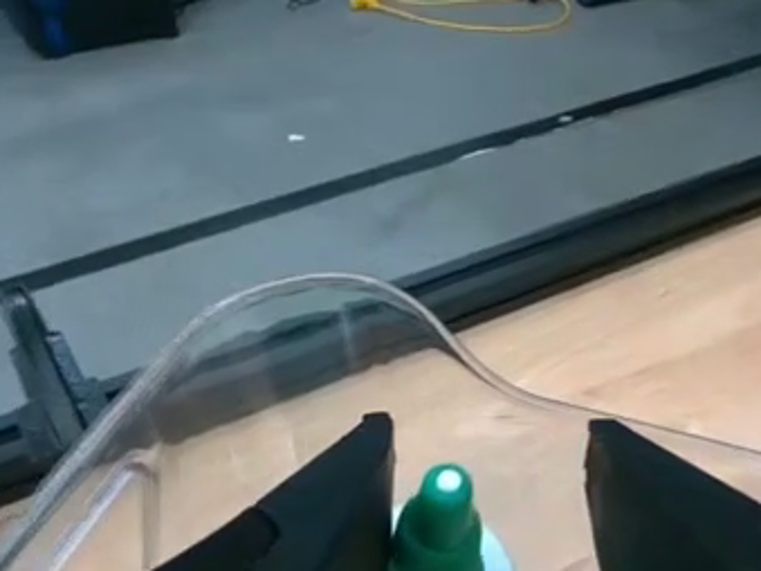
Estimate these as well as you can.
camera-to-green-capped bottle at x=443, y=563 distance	4 inches
